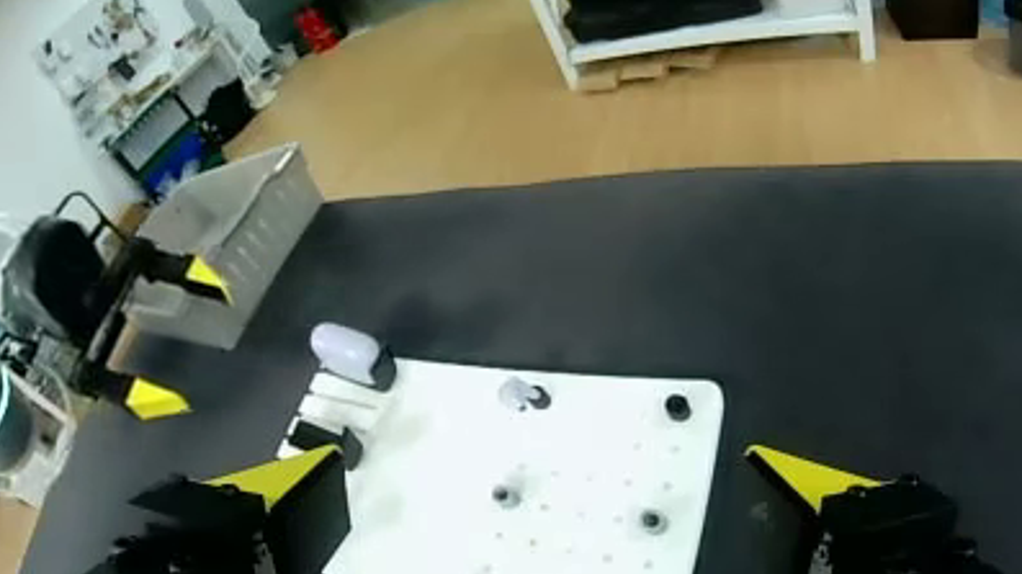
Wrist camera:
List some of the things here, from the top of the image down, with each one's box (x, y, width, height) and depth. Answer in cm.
- white metal shelf: [569, 10, 293, 54]; 167.3 cm
- black bag: [198, 80, 57, 67]; 368.0 cm
- white plastic bin: [126, 144, 196, 206]; 48.9 cm

